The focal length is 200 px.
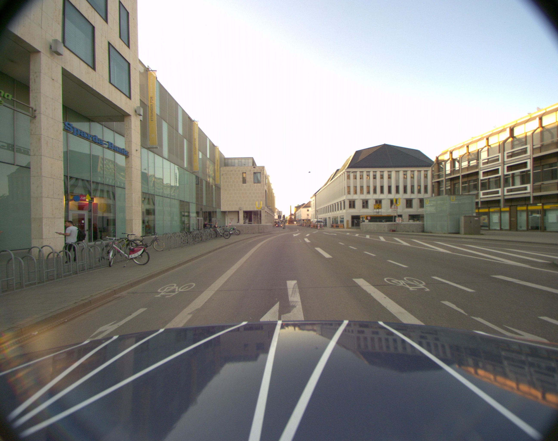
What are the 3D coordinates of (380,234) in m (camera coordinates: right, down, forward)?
(10.87, 1.28, 21.27)

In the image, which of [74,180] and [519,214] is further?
[519,214]

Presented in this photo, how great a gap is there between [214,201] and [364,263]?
41321 mm

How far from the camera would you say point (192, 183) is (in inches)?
1179

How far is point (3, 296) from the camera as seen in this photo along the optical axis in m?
4.63

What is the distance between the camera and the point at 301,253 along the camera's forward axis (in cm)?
980

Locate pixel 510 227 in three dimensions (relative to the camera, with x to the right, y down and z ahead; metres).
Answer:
(27.57, 0.56, 23.44)

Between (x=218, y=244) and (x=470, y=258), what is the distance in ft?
44.1

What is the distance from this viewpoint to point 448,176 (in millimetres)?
33690

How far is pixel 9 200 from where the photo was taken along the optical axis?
9923 mm

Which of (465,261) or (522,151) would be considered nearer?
(465,261)

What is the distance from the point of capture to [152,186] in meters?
20.7

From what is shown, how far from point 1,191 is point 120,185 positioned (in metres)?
7.20

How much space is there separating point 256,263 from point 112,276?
4708 millimetres

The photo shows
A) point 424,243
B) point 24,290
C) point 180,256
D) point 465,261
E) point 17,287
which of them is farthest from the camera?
point 424,243

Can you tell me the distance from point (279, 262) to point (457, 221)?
22325 mm

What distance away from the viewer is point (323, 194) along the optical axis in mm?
66810

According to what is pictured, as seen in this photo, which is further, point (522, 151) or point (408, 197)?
point (408, 197)

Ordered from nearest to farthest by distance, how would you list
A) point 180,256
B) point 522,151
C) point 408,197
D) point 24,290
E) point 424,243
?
point 24,290, point 180,256, point 424,243, point 522,151, point 408,197

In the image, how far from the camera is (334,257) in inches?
335

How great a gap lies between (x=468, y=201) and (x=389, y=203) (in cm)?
2361

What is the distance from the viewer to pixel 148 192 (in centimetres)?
2014

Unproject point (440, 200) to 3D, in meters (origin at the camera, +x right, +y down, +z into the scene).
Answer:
(17.45, -2.37, 21.32)
